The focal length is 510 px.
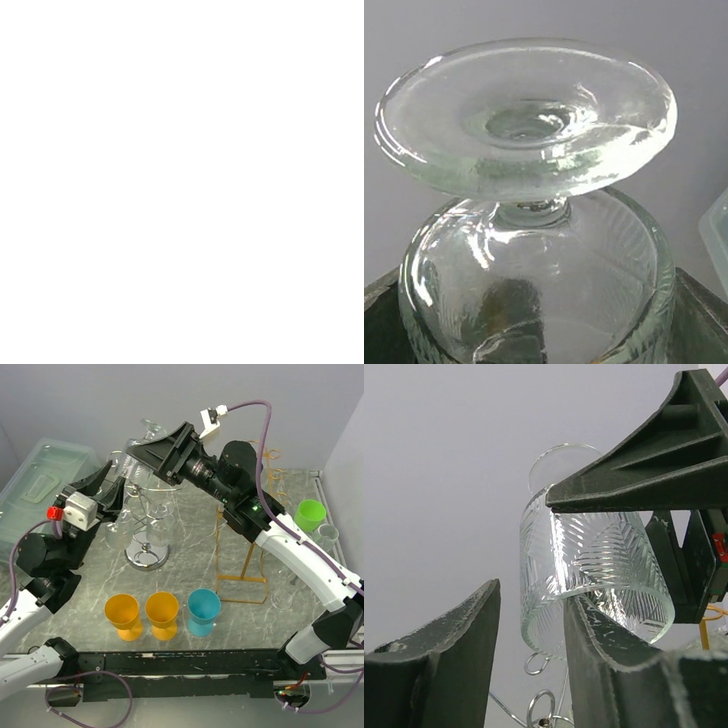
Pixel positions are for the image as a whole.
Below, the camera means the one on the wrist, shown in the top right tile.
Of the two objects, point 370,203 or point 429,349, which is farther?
point 370,203

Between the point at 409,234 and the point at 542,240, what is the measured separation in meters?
0.622

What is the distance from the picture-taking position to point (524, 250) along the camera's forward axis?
4.15 inches

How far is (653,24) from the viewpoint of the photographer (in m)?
0.651

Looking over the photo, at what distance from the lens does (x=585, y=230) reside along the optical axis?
108 millimetres

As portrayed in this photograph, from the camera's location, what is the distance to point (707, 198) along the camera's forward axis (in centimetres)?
70.3

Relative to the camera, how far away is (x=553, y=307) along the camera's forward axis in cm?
10.3

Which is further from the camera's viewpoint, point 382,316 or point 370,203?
point 370,203

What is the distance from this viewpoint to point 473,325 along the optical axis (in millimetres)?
105

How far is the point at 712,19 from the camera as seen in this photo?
2.151ft

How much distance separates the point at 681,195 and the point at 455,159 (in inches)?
25.48

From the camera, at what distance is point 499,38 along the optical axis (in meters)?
0.662

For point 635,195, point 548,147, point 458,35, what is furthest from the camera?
point 635,195

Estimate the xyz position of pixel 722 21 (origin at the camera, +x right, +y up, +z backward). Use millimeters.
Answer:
(228, 206, -657)

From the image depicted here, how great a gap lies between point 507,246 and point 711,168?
0.635 m

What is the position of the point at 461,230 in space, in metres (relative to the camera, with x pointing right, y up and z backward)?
(-0.018, -0.011, -0.111)

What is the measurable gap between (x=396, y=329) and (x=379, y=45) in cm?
59.2
